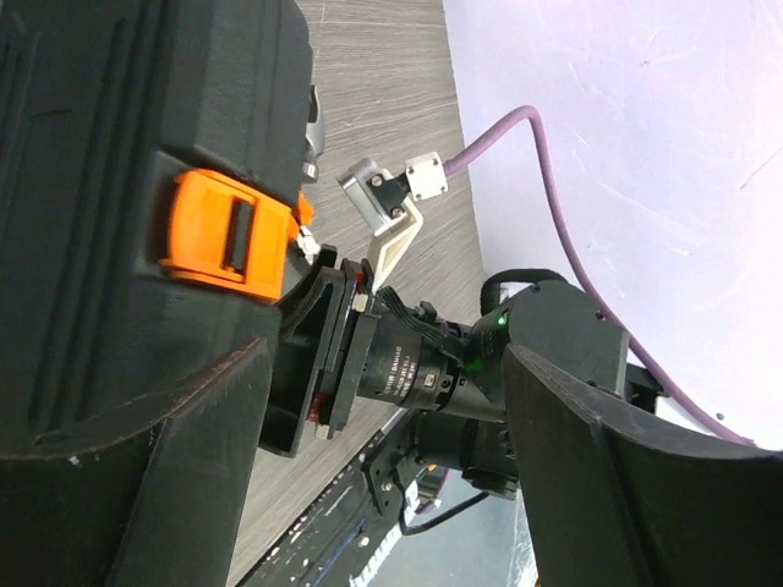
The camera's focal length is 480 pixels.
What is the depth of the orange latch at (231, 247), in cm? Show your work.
True size ≈ 3.6 cm
Edges: (222, 286), (247, 187)
Apparent size = sqrt((247 - 222)^2 + (286 - 187)^2) = 102 px
Depth = focal length * true size / apparent size = 480 * 3.6 / 102 = 16.9 cm
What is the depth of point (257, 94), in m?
0.174
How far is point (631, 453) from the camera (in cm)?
7.0
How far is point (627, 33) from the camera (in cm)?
53.5
